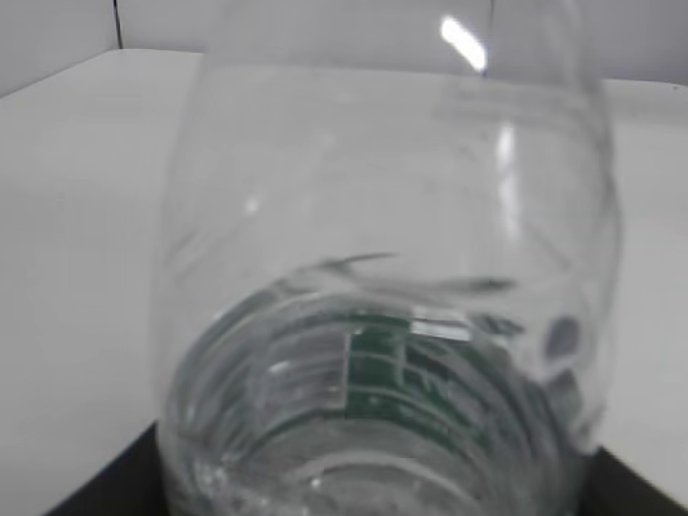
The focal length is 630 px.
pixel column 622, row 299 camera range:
27.8 centimetres
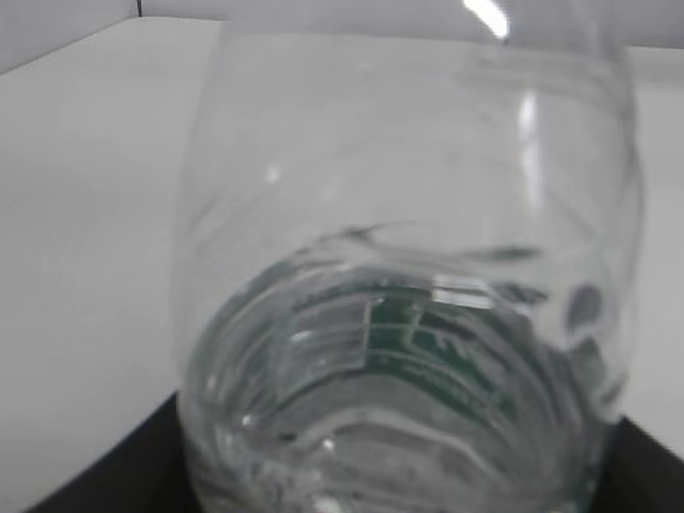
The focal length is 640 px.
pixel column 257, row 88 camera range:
39.0 centimetres
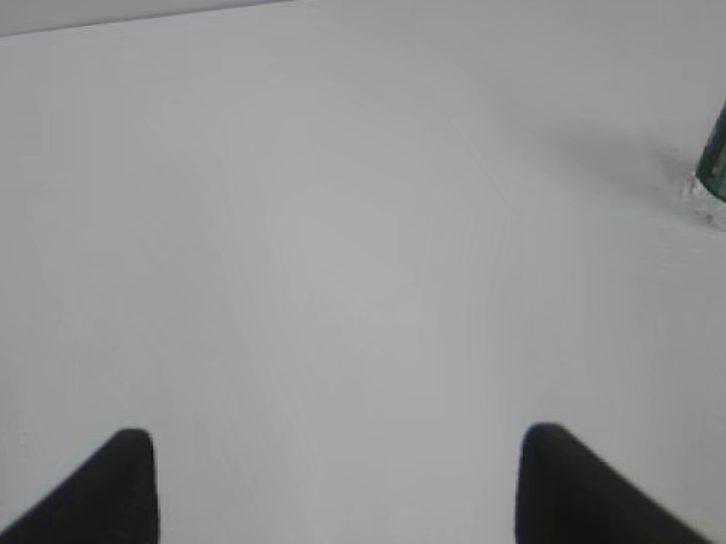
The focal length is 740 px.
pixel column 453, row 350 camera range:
42.4 centimetres
